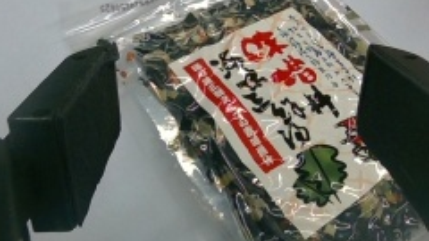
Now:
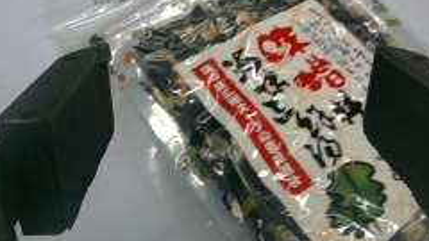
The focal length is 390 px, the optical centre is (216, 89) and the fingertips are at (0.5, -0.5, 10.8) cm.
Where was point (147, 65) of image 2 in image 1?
[145, 63]
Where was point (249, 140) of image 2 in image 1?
[230, 125]
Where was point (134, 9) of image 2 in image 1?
[135, 17]
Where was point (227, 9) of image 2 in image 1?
[216, 16]
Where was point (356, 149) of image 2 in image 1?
[323, 134]
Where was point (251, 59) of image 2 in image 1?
[235, 59]
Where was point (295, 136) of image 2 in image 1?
[269, 123]
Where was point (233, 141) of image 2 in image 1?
[216, 127]
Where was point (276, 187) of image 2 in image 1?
[252, 164]
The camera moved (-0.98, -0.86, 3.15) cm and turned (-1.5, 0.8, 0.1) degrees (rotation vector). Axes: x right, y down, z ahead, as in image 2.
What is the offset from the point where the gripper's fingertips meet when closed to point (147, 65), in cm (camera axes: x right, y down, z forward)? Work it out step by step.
Same point in image 1: (145, 63)
Lens distortion: small
Without the rotation = (145, 63) rotated by (1.5, -0.8, -0.1) degrees = (139, 53)
Disparity in y = 53 − 65 = -12 px
Pixels from centre = 53 − 89 = -36 px
Depth = (focal length × move down − pixels from centre × move ahead) ÷ disparity = (390 × (-0.86) − (-36) × 3.15) ÷ (-12) = (-335.4 − (-113.4)) ÷ (-12) = -222 ÷ (-12) = 18.5 cm
Right of the camera = (x − centre x) × depth ÷ focal length = (147 − 216) × 18.5 ÷ 390 = -3.3 cm
Down from the camera = (y − centre y) × depth ÷ focal length = (65 − 89) × 18.5 ÷ 390 = -1.1 cm
Offset = (right, down, depth) − fingertips = (-3.3, -1.1, 18.5) − (0.5, -0.5, 10.8) = (-3.8, -0.6, 7.7) cm
Between the fingers? no
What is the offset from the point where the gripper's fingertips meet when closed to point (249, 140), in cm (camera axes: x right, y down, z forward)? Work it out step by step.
Same point in image 1: (230, 125)
Lens distortion: small
Without the rotation = (230, 125) rotated by (1.5, -0.8, -0.1) degrees = (225, 115)
Disparity in y = 115 − 140 = -25 px
Pixels from centre = 115 − 89 = 26 px
Depth = (focal length × move down − pixels from centre × move ahead) ÷ disparity = (390 × (-0.86) − 26 × 3.15) ÷ (-25) = (-335.4 − 81.9) ÷ (-25) = -417.3 ÷ (-25) = 16.7 cm
Right of the camera = (x − centre x) × depth ÷ focal length = (249 − 216) × 16.7 ÷ 390 = 1.4 cm
Down from the camera = (y − centre y) × depth ÷ focal length = (140 − 89) × 16.7 ÷ 390 = 2.2 cm
Offset = (right, down, depth) − fingertips = (1.4, 2.2, 16.7) − (0.5, -0.5, 10.8) = (0.9, 2.7, 5.9) cm
Between the fingers? no
